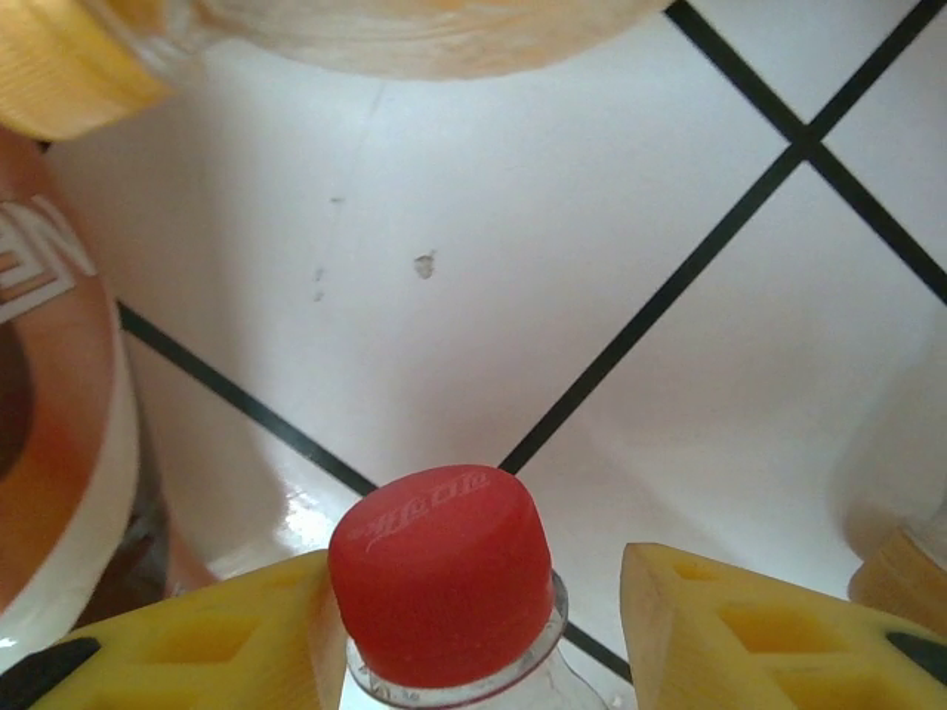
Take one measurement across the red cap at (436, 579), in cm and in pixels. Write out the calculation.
Actual span ~ 3.0 cm
Edge pixels: (339, 607), (548, 548)
Span in pixels = sqrt((548 - 339)**2 + (607 - 548)**2) = 217 px
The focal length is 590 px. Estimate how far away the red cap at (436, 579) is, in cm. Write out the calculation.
Depth = focal length * actual span / span in pixels = 590 * 3.0 / 217 = 8.2 cm
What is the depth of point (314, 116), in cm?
9.6
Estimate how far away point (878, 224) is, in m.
0.104
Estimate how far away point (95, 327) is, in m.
0.079
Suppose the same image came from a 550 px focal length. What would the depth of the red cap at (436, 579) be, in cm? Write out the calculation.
Depth = focal length * actual span / span in pixels = 550 * 3.0 / 217 = 7.6 cm
